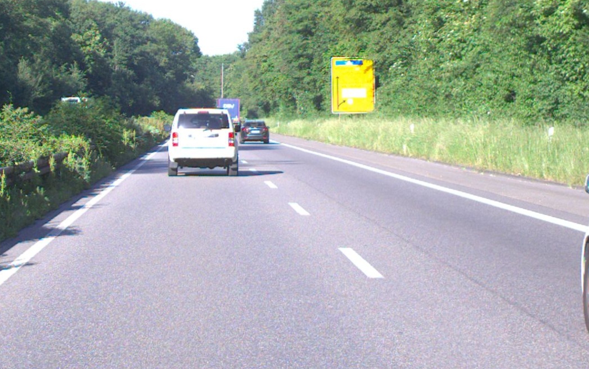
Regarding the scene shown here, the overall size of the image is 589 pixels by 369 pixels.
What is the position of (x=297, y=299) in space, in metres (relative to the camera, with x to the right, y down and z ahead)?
(0.03, 0.94, 15.98)

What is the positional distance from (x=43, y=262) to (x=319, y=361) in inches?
324

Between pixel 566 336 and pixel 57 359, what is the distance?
3.69m

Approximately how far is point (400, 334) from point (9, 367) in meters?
3.10

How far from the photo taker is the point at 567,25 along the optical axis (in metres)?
59.5

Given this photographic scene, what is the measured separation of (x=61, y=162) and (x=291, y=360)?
82.5ft

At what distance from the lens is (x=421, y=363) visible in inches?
474

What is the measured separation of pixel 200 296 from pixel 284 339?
309 cm

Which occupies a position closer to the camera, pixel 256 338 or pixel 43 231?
pixel 256 338

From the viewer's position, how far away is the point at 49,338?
1313 centimetres

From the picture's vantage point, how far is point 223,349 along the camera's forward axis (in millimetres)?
12644

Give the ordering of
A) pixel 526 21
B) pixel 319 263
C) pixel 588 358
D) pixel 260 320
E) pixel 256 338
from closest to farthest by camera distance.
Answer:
pixel 588 358
pixel 256 338
pixel 260 320
pixel 319 263
pixel 526 21

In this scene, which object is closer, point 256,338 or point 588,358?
point 588,358

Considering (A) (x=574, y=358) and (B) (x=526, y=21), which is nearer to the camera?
(A) (x=574, y=358)

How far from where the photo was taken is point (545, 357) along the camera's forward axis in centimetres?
1241

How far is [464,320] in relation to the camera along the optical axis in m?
14.4

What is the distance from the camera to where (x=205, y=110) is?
48.8 m

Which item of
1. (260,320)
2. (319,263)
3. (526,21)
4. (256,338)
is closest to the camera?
(256,338)

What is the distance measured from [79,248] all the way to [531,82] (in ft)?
172

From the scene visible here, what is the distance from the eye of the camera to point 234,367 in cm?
1168

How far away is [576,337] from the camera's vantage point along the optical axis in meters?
13.5

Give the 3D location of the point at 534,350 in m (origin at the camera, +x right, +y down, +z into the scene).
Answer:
(1.57, 1.08, 12.69)

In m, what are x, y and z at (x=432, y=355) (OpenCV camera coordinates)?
(0.89, 1.09, 12.43)
